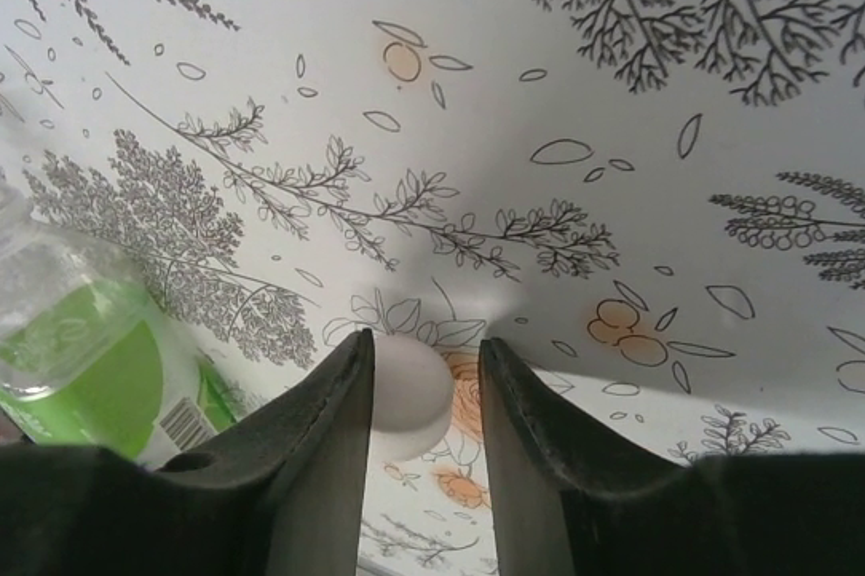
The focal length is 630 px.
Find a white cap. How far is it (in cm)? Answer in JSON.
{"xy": [407, 398], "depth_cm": 15.0}
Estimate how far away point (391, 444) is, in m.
0.150
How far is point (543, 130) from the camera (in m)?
0.104
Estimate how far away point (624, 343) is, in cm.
12.6
